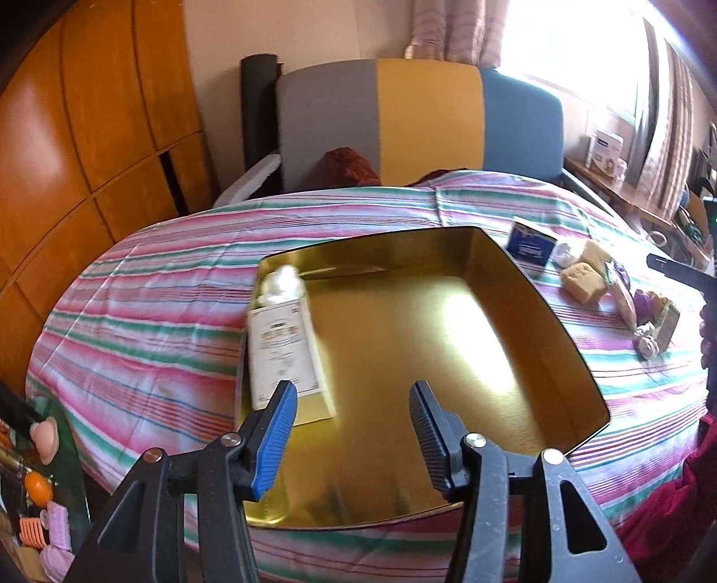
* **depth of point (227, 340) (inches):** 11.3
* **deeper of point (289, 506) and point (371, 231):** point (371, 231)
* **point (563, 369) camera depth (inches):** 7.5
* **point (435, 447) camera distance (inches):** 2.9
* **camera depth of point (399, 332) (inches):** 10.7
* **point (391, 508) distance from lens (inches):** 6.3
